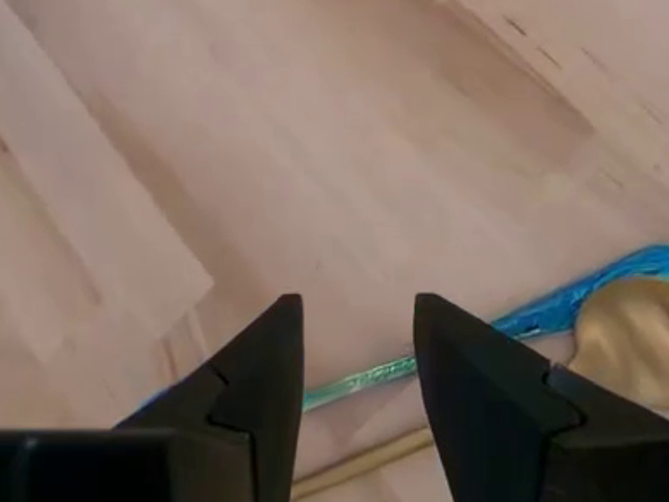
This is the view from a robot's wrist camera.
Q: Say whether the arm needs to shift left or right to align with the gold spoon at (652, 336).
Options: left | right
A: right
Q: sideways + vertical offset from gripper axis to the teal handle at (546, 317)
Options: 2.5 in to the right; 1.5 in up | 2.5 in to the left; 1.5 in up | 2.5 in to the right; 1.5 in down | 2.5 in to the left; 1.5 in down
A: 2.5 in to the right; 1.5 in down
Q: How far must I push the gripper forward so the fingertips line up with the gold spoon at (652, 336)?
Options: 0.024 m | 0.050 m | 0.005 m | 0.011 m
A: 0.050 m
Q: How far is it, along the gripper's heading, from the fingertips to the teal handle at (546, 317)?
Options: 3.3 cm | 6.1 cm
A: 6.1 cm
